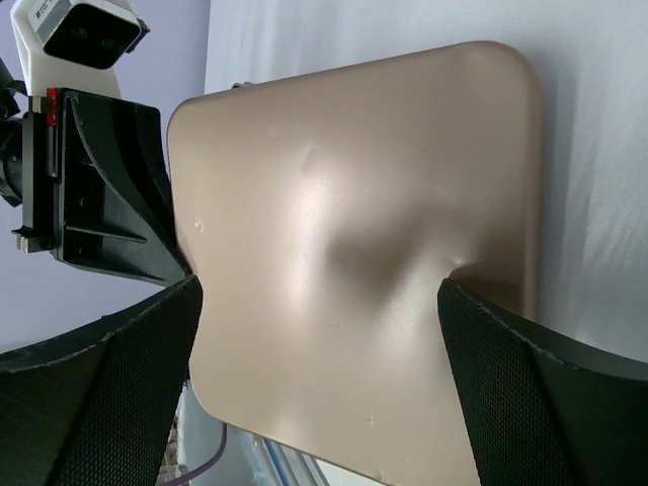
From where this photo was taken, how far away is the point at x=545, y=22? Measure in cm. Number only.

14.5

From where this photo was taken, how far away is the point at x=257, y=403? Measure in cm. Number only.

21.1

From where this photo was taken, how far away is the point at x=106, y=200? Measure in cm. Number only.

23.6

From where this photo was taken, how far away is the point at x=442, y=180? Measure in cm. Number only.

14.1

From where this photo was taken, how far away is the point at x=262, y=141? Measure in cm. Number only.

18.4

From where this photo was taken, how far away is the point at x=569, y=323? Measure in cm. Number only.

13.8

